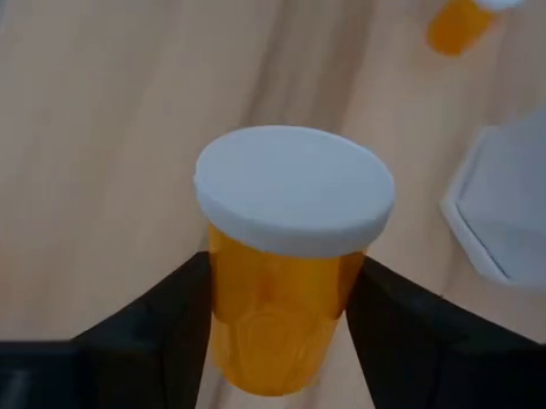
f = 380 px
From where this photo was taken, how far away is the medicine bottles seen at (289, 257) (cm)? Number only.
7.2
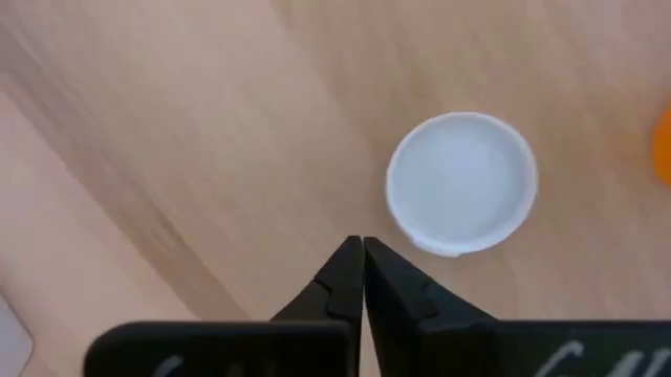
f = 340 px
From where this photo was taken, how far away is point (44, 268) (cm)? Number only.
20.0
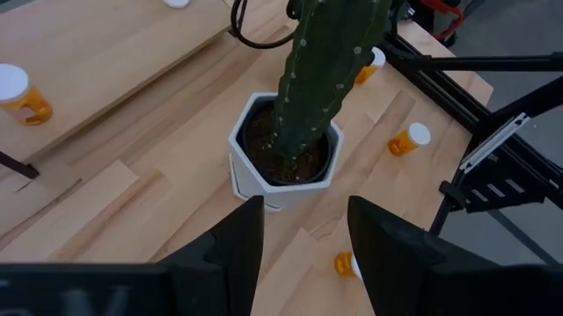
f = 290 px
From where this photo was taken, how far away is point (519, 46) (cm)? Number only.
255.2
